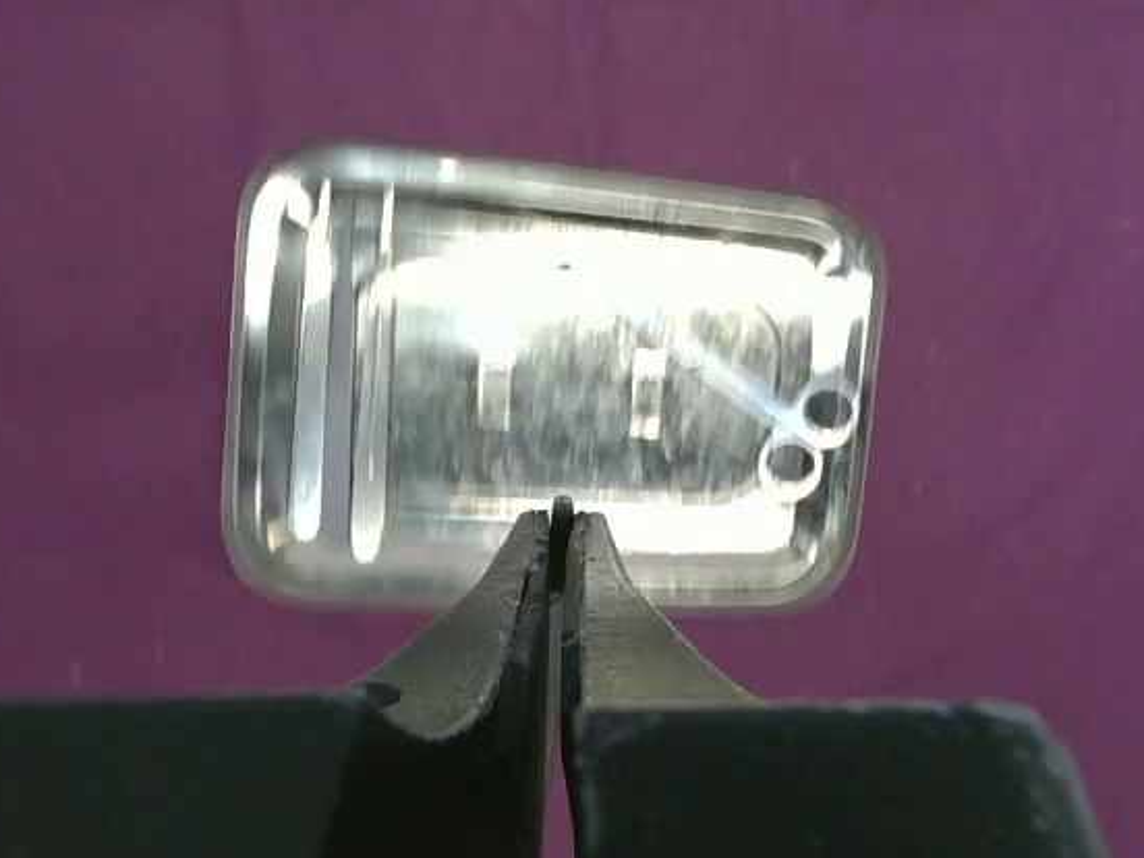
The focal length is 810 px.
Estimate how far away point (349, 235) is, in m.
0.291
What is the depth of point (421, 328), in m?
0.299
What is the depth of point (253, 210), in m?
0.283
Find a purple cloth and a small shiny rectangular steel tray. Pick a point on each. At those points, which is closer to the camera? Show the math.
Purple cloth: at (993, 110), depth ≈ 34.3 cm
Small shiny rectangular steel tray: at (471, 340), depth ≈ 30.4 cm
Compare the depths: 30.4 < 34.3
Closer to the camera: small shiny rectangular steel tray
